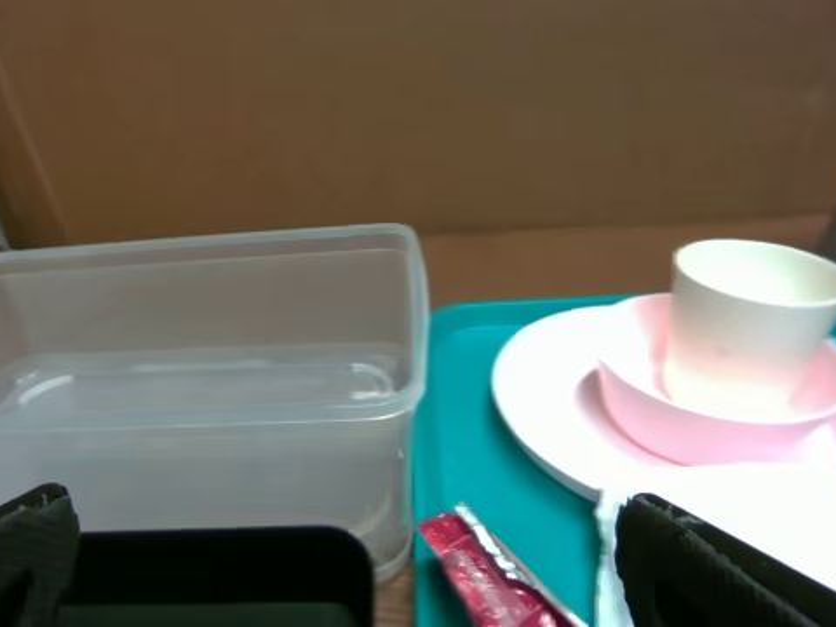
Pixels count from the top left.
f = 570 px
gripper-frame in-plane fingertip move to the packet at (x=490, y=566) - right: 6 cm and down: 12 cm
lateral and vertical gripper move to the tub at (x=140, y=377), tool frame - left: 16 cm and down: 16 cm
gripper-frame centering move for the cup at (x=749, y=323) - right: 19 cm and down: 5 cm
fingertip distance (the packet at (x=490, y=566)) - 17 cm
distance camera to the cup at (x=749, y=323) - 27 cm
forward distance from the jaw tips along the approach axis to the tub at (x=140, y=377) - 29 cm
